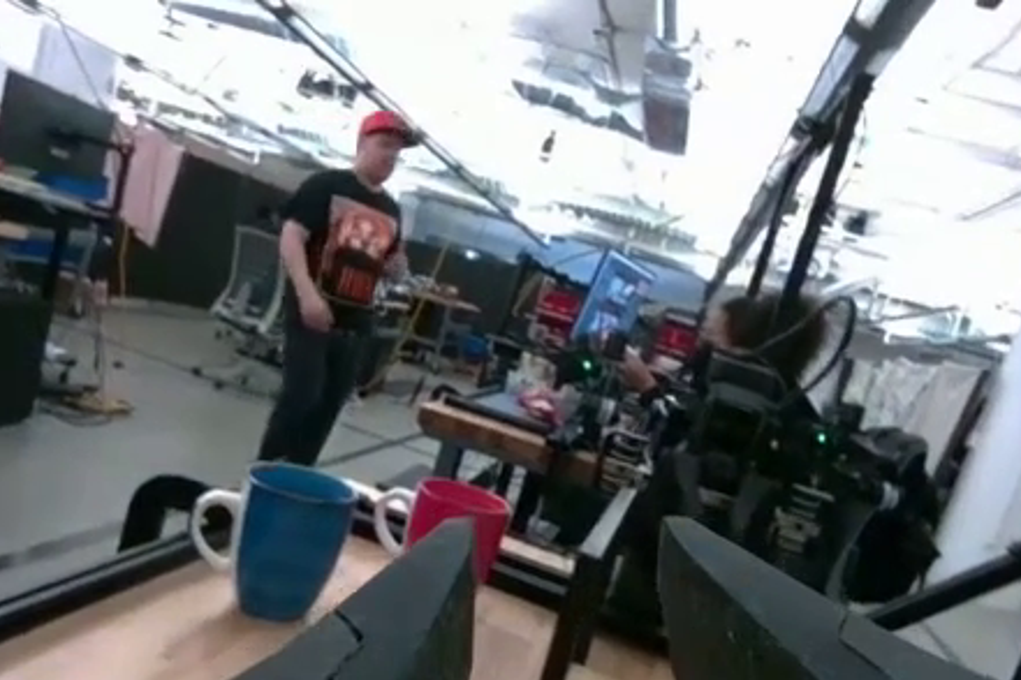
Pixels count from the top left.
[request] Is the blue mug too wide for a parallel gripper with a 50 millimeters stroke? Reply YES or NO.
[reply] YES.
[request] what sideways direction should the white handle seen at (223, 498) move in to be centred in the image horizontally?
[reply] right
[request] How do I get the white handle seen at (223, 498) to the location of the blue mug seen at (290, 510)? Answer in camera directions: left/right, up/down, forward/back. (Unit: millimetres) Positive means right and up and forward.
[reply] 57, -6, -21
